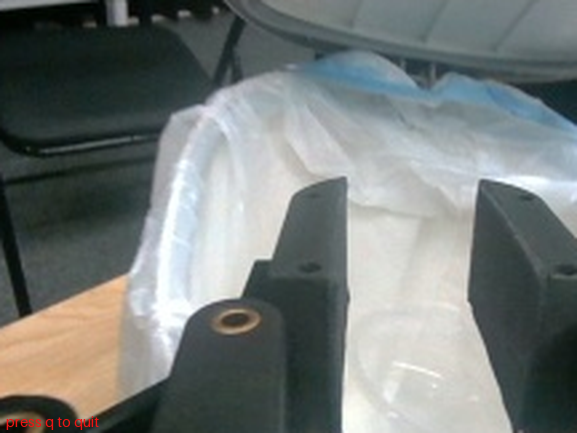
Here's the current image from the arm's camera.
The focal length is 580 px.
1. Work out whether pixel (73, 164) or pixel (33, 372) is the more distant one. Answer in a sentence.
I'd go with pixel (73, 164).
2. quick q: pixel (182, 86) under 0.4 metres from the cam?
nope
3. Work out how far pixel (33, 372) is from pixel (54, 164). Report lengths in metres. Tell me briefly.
About 1.219 metres apart.
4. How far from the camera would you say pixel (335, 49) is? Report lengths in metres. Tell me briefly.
Close to 0.252 metres.
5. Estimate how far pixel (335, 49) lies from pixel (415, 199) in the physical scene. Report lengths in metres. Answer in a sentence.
It's about 0.076 metres.
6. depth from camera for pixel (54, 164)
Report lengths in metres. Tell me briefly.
Roughly 1.530 metres.
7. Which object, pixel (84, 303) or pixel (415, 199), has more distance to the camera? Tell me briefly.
Pixel (84, 303), I'd say.
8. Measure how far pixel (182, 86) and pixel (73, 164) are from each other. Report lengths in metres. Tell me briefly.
0.591 metres or so.
